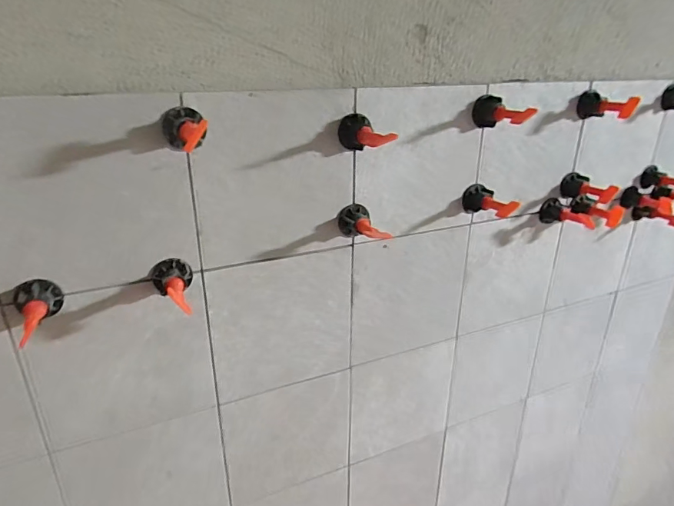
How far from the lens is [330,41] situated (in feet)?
1.318

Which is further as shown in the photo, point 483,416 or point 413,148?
point 483,416

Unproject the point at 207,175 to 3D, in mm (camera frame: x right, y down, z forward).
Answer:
(-107, -64, 371)

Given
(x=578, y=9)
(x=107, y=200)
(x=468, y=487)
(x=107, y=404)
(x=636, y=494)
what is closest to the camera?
(x=107, y=200)

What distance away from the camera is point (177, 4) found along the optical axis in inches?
13.39

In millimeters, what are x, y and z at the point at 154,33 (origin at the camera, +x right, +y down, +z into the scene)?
(-139, -167, 341)

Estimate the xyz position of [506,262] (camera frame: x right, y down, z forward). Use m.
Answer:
(0.214, 0.012, 0.573)

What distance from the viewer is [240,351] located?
44.4 centimetres

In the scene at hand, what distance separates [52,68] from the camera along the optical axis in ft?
1.056

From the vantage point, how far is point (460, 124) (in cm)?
46.4

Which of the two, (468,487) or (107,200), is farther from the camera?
(468,487)

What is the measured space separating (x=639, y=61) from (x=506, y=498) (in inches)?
27.60

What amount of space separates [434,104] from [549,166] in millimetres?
190

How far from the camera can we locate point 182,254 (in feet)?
1.259

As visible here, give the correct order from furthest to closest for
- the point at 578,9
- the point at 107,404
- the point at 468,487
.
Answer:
the point at 468,487, the point at 578,9, the point at 107,404

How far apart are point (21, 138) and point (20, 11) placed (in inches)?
3.37

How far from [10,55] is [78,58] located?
42mm

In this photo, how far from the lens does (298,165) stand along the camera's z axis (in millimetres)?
404

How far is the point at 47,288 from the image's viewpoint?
34.4cm

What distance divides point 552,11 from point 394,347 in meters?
0.408

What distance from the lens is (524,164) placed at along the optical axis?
52.3 cm

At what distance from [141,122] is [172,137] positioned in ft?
0.078

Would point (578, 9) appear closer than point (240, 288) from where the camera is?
No
